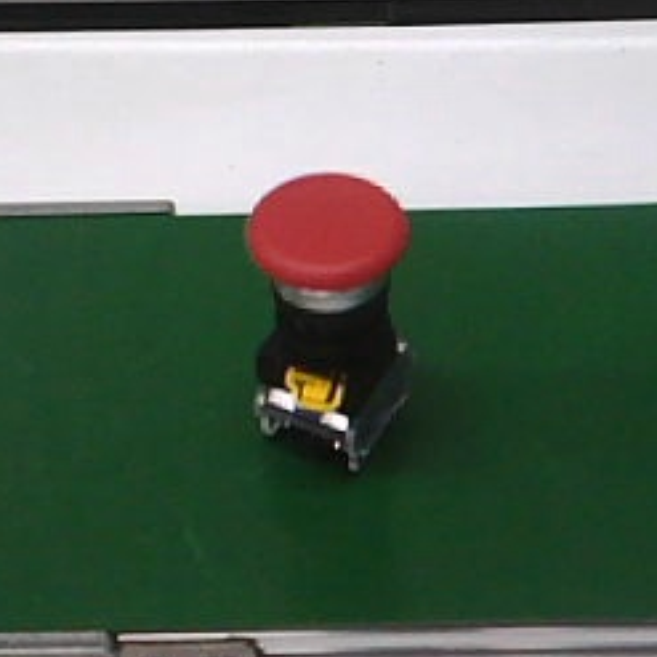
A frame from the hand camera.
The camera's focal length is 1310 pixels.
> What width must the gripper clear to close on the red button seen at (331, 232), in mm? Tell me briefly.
About 39 mm, judging by the image.
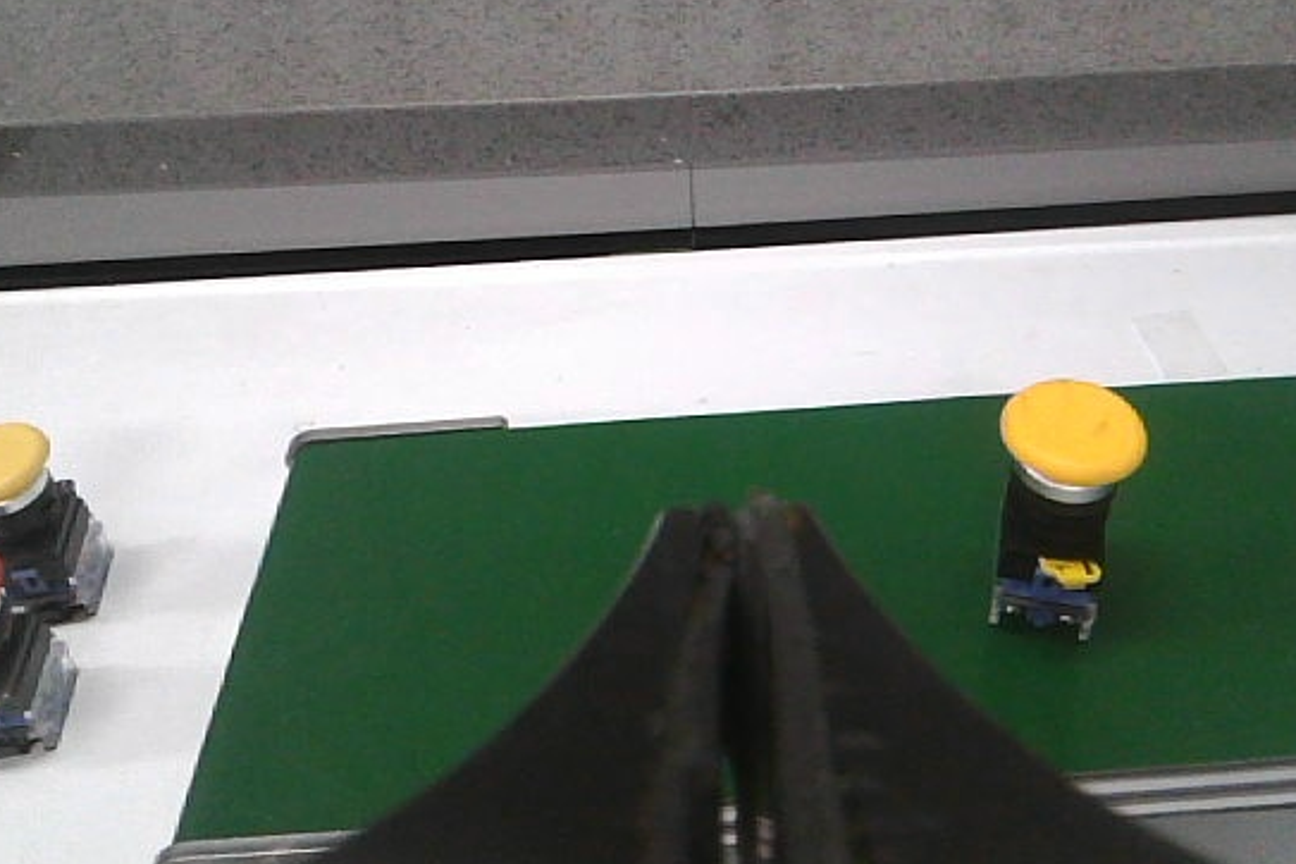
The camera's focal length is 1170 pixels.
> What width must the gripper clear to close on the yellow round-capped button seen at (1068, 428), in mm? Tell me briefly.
About 39 mm, judging by the image.
